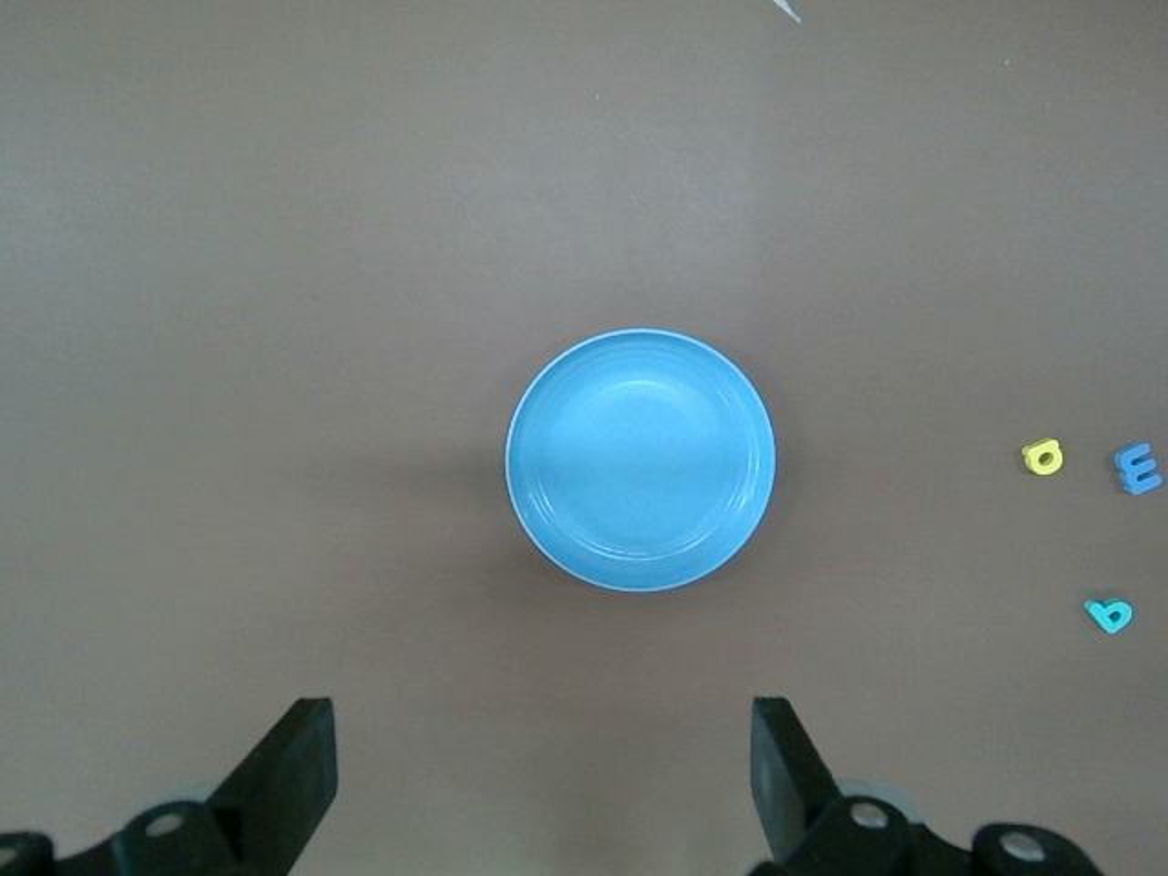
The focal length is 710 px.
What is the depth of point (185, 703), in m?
0.588
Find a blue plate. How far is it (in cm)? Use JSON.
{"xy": [643, 455], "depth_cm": 53.4}
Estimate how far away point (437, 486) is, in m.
0.549
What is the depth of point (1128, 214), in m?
0.502
